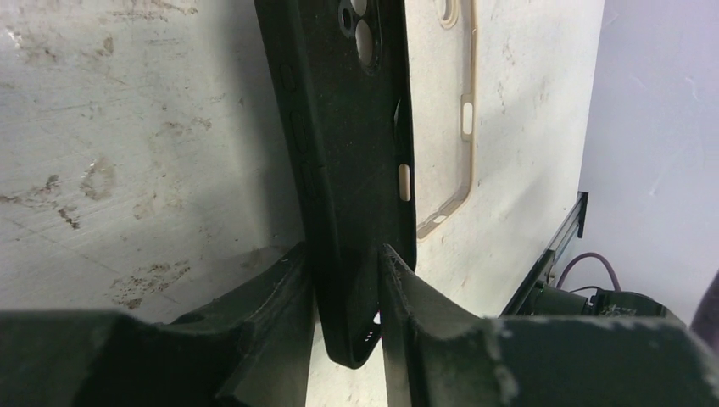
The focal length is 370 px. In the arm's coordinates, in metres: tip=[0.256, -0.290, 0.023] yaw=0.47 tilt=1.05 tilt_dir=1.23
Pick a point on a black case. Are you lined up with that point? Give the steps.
Black case: at (348, 153)
Where the gripper would land if it went straight down: (345, 249)
Offset right in the picture ≈ -0.009 m
Offset up in the picture ≈ 0.039 m
Picture right, in the arm's axes = (cos(yaw), sin(yaw)) = (cos(0.47), sin(0.47)) = (0.892, 0.453)
Picture up, in the arm's axes = (-sin(yaw), cos(yaw)) = (-0.453, 0.892)
Move = offset right · picture right + offset up · picture up = -0.009 · (0.892, 0.453) + 0.039 · (-0.453, 0.892) = (-0.026, 0.031) m
Target = tip + move = (0.256, -0.290) + (-0.026, 0.031) = (0.230, -0.259) m
Distance to move = √((-0.026)² + 0.031²) = 0.040 m
Lined up (within 0.02 m)? 0.040 ≥ 0.02, so no
